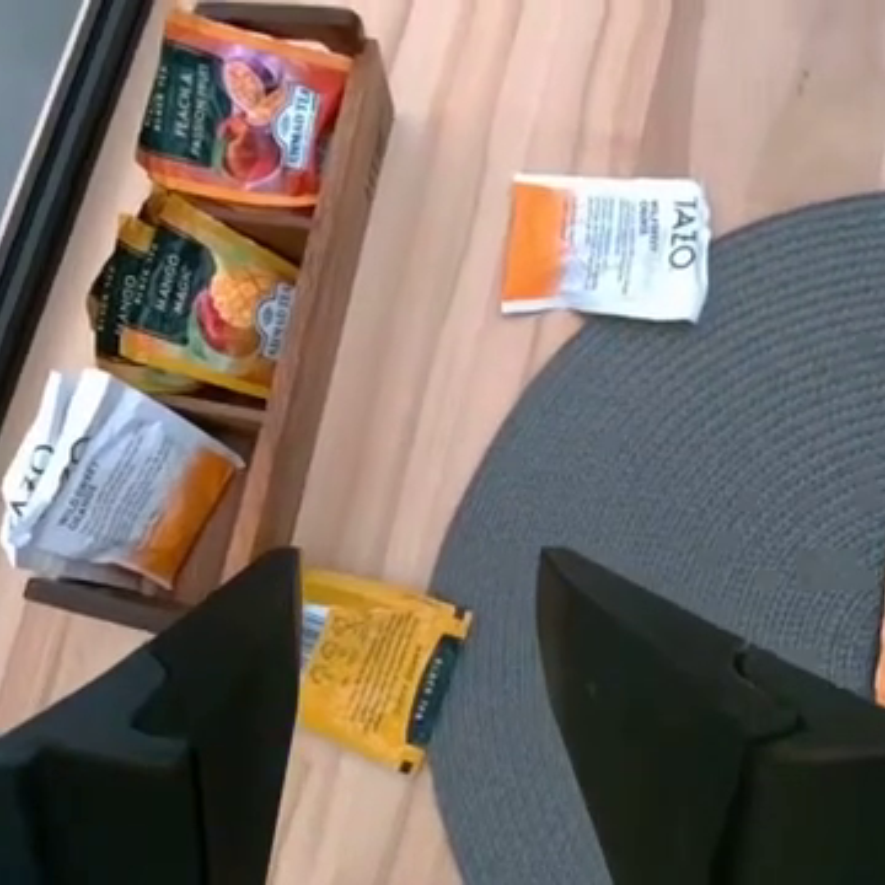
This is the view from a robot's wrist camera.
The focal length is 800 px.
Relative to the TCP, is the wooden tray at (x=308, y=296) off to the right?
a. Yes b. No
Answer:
b
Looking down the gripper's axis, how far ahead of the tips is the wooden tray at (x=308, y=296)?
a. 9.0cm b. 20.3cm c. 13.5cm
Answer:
b
